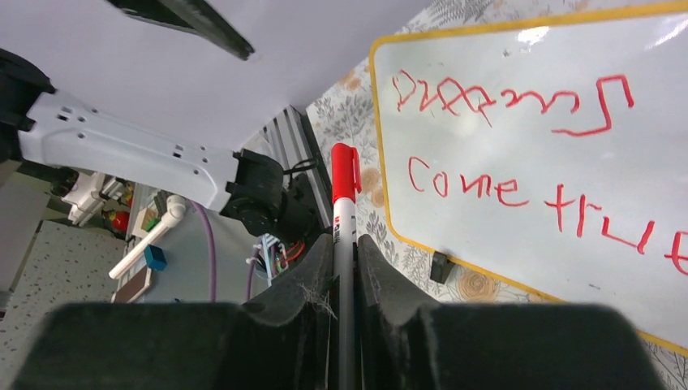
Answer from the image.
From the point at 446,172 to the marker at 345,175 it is 16.8 centimetres.
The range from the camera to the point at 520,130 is 25.0 centimetres.
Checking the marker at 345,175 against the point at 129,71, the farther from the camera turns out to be the point at 129,71.
